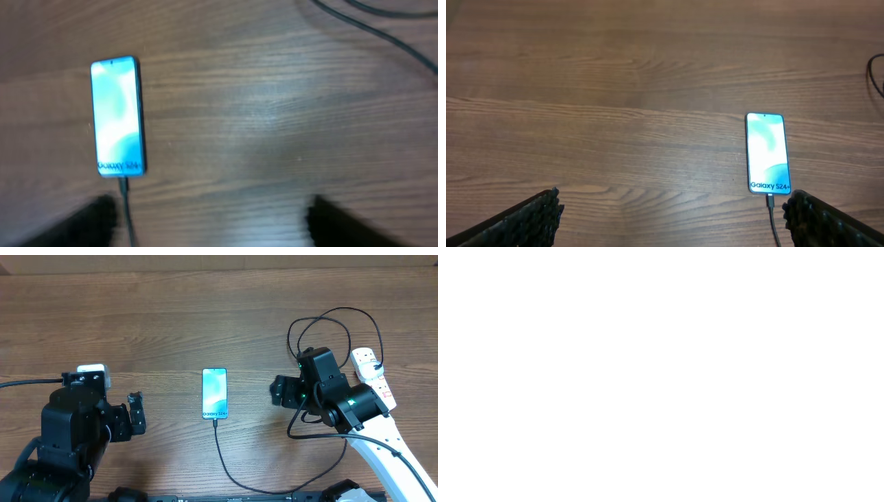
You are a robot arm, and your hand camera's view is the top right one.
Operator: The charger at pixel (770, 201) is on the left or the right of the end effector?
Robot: Right
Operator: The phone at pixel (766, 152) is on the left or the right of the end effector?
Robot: Right
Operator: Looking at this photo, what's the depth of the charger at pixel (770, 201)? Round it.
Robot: About 0.40m
